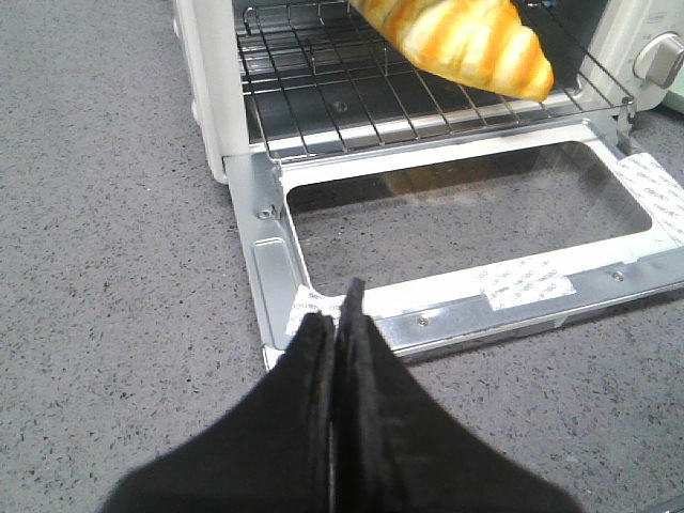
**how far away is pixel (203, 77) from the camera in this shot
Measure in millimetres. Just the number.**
290

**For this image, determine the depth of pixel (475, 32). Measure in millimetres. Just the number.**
323

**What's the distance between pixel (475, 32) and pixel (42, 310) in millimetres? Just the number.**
309

